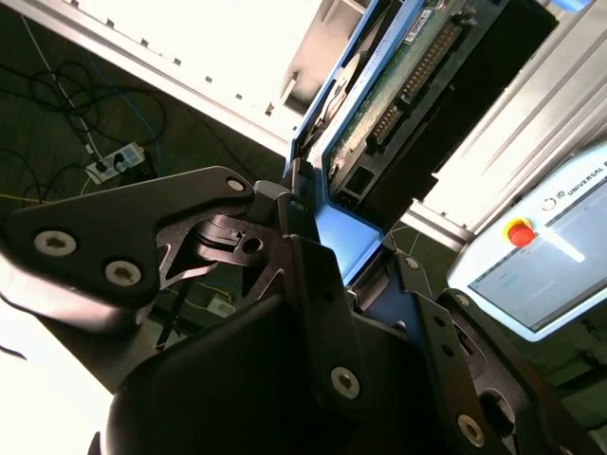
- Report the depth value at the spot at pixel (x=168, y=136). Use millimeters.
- About 1348 millimeters from the camera.
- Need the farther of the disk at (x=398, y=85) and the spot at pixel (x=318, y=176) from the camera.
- That would be the spot at pixel (x=318, y=176).
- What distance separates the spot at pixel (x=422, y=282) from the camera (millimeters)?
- Depth: 120 millimeters.
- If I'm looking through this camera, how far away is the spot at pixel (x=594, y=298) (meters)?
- 0.552 meters or so.
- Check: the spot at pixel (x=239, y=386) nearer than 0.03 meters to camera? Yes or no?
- no
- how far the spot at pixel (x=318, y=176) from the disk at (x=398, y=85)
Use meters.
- ~0.046 meters
